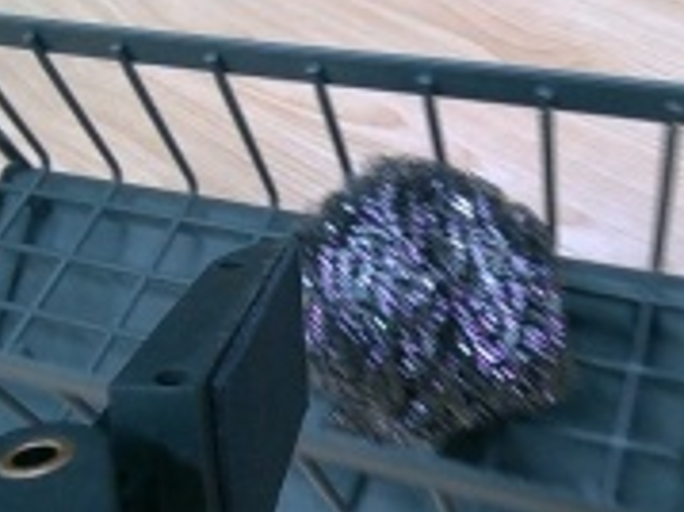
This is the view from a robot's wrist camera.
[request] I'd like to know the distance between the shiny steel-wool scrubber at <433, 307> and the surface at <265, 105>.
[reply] A straight line from the shiny steel-wool scrubber at <433, 307> to the surface at <265, 105> would be 196 millimeters long.
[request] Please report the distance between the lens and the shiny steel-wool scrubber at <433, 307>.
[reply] The range from the camera to the shiny steel-wool scrubber at <433, 307> is 167 millimeters.
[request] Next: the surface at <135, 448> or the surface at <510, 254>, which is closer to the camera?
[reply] Of the surface at <510, 254> and the surface at <135, 448>, the one nearer the lens is the surface at <135, 448>.
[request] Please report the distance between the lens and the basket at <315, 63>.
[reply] The basket at <315, 63> sits 194 millimeters from the camera.
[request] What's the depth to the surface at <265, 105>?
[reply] The estimated depth of the surface at <265, 105> from the camera is 343 millimeters.
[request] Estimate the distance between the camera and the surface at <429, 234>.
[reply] Measured from the camera, the surface at <429, 234> is 171 millimeters away.
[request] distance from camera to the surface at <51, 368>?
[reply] The z-distance from the camera to the surface at <51, 368> is 155 millimeters.
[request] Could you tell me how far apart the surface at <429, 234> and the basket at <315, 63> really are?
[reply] The distance separating the surface at <429, 234> and the basket at <315, 63> is roughly 52 millimeters.
